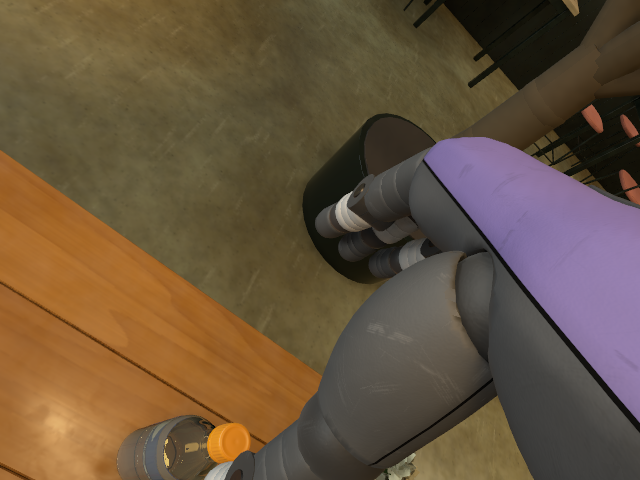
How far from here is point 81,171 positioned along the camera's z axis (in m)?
1.739

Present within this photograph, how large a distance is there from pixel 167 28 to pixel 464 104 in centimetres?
285.4

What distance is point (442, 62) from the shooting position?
4.290 meters

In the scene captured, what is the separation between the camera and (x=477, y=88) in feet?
14.997

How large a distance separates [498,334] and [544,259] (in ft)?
0.044

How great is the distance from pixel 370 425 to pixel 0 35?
224.0 cm

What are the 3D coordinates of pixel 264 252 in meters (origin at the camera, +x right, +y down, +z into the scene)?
(-0.259, 0.058, 2.120)

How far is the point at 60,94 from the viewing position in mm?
1811

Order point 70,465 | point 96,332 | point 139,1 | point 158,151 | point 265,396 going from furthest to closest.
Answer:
point 139,1 > point 158,151 > point 265,396 > point 96,332 > point 70,465

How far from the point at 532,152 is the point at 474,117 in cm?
101.1

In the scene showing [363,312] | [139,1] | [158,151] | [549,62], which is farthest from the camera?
[549,62]

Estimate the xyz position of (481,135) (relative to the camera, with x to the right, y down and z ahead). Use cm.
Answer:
(66.8, -43.2, 187.8)

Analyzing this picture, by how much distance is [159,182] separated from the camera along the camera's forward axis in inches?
75.87

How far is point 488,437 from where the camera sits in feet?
8.425

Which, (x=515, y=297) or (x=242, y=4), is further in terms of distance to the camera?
(x=242, y=4)

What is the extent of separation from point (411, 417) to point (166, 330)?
594mm

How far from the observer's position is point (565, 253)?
66 mm

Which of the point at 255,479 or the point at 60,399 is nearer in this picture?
the point at 255,479

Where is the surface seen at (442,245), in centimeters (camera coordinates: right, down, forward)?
(2.9, 0.1, 10.7)

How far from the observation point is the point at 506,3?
4.758m

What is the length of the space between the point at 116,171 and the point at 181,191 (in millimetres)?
270

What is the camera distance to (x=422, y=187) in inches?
4.53

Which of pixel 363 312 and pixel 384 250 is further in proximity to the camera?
pixel 384 250
